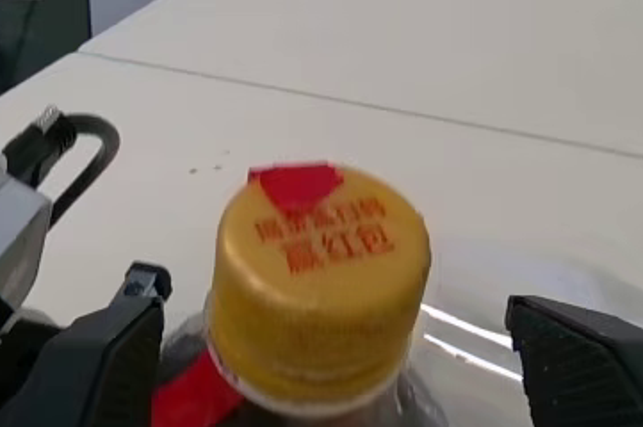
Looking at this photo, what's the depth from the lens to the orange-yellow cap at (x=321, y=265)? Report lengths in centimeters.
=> ~9.1 cm
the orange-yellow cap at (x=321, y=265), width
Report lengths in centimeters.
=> ~2.8 cm
